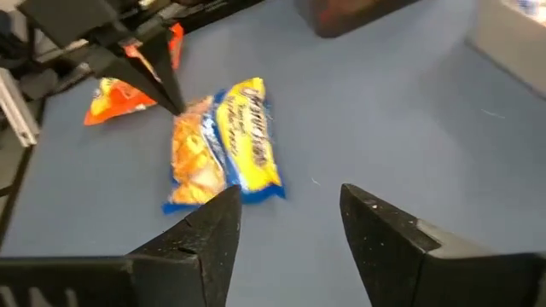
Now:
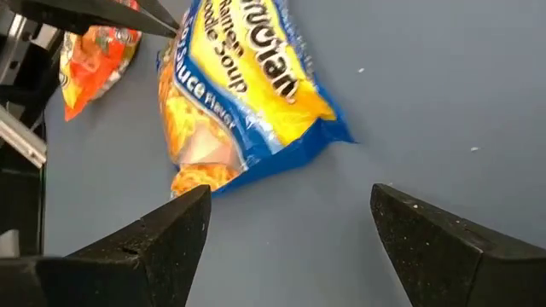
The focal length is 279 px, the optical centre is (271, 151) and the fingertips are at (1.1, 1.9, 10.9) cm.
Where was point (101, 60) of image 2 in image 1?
[137, 94]
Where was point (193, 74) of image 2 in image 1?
[215, 137]
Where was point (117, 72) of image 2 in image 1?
[144, 106]
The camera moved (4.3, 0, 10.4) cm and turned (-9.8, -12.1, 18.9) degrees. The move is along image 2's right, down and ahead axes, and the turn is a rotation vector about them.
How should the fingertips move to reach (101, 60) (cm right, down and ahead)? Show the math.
In image 1: (137, 94)
Lens distortion: small
Without the rotation = (137, 94) rotated by (9.8, 12.1, -18.9) degrees = (182, 86)
Parallax in x = 182 - 101 = 81 px
Pixels from centre = 182 - 271 = -89 px
Depth = (focal length * move right - pixels from centre * move ahead) / parallax = (279 * 4.3 - (-89) * 10.4) / 81 = (1199.7 - (-925.6)) / 81 = 2125.3 / 81 = 26.2 cm
Right of the camera: about -16.1 cm
Down from the camera: about -8.6 cm
Offset = (right, down, depth) - fingertips = (-16.1, -8.6, 26.2) - (1.1, 1.9, 10.9) = (-17.2, -10.5, 15.3) cm
Between the fingers? no
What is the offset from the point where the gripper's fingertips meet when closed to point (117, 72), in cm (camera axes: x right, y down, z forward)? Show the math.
In image 1: (144, 106)
Lens distortion: small
Without the rotation = (144, 106) rotated by (9.8, 12.1, -18.9) degrees = (192, 94)
Parallax in x = 192 - 117 = 75 px
Pixels from centre = 192 - 271 = -79 px
Depth = (focal length * move right - pixels from centre * move ahead) / parallax = (279 * 4.3 - (-79) * 10.4) / 75 = (1199.7 - (-821.6)) / 75 = 2021.3 / 75 = 27.0 cm
Right of the camera: about -15.1 cm
Down from the camera: about -7.7 cm
Offset = (right, down, depth) - fingertips = (-15.1, -7.7, 27.0) - (1.1, 1.9, 10.9) = (-16.2, -9.6, 16.1) cm
Between the fingers? no
